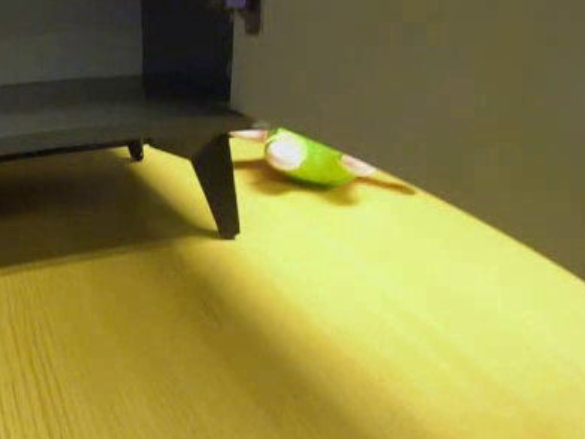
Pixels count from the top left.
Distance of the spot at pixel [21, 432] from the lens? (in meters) 0.192 m
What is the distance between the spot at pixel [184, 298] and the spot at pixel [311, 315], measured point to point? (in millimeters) 94 mm
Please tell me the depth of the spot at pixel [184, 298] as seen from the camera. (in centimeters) 33.3 cm
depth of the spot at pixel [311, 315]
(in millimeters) 344 mm
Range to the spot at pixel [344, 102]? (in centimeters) 27.7 cm
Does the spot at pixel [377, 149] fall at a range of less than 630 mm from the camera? Yes
